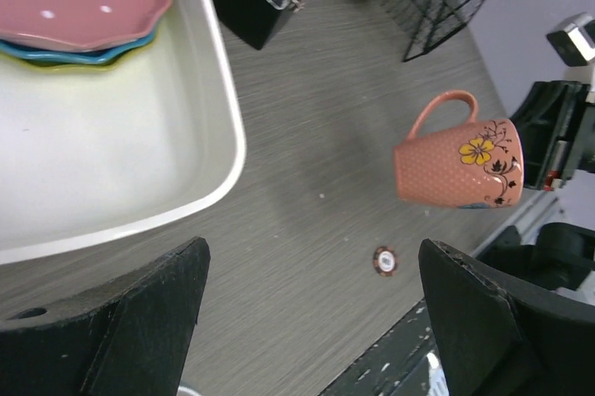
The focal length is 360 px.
- Still short of the pink dotted plate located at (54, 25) after the jaws advance 100 mm straight ahead?
= Yes
- The mug: still ahead of the fingertips after they advance 80 mm in the direction they face?
= Yes
- How far left/right must the TCP travel to sit in line with the pink dotted plate (millimeters)?
= left by 204
